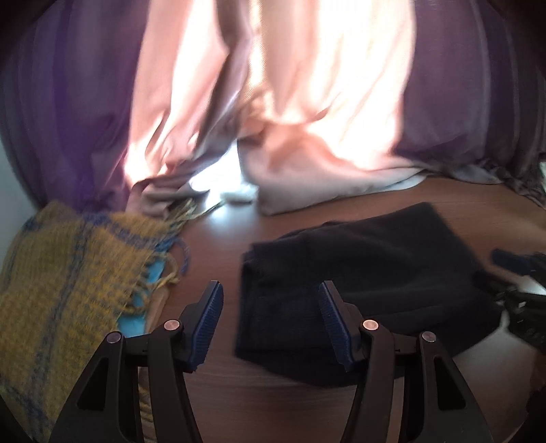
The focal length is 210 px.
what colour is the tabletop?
The tabletop is brown.
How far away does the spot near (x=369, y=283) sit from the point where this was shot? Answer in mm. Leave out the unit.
161
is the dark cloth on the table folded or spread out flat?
It's folded into a rough bundle.
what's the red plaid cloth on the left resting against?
The plaid cloth on the left is yellow with blue-grey lines, not red, and it's hard to tell what's under it apart from something light blue.
